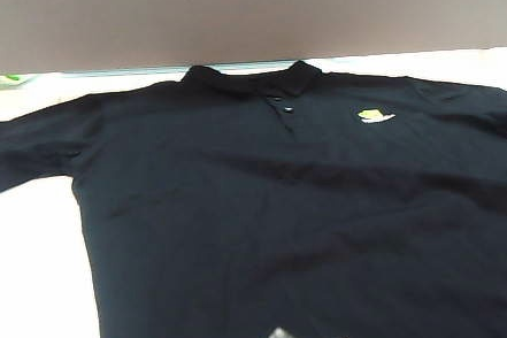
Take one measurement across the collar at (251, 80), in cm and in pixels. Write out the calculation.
True size ≈ 16.6 cm
Endpoints: (199, 83), (315, 77)
Size in pixels = √((315 - 199)² + (83 - 77)²) = 116 px
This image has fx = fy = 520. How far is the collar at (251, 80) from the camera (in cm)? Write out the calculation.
Depth = focal length × true size / size in pixels = 520 × 16.6 / 116 = 74.4 cm
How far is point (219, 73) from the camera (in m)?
0.729
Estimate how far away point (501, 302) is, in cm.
35.4
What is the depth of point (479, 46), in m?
0.881
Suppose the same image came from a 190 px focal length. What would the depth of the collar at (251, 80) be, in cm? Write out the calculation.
Depth = focal length × true size / size in pixels = 190 × 16.6 / 116 = 27.2 cm
